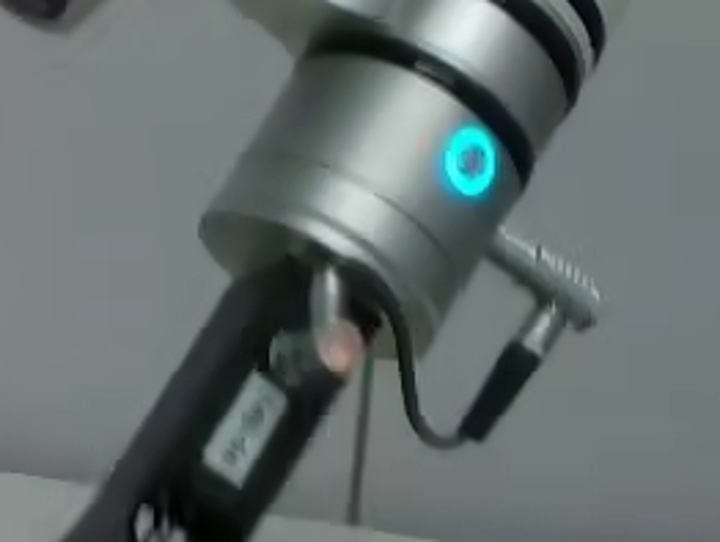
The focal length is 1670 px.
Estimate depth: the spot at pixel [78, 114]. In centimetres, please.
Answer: 83.6
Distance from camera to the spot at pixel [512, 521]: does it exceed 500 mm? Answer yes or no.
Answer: yes
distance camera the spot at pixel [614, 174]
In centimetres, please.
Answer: 80.2
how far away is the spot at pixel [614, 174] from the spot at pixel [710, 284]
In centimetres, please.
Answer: 6.8
